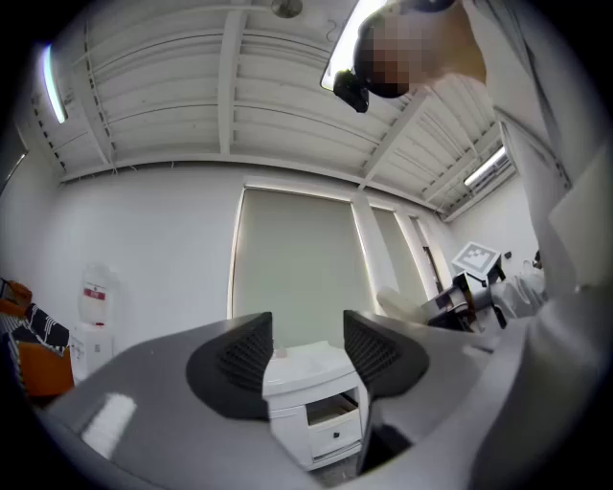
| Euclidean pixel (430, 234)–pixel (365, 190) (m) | 1.69 |
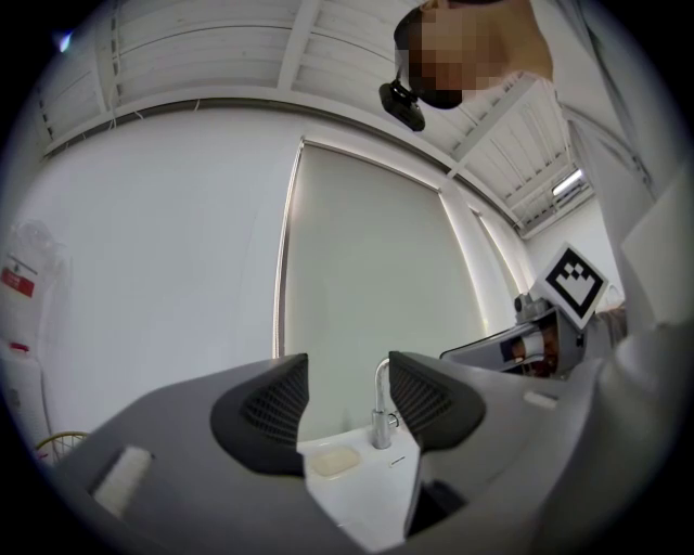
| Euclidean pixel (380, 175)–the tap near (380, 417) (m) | 1.54 |
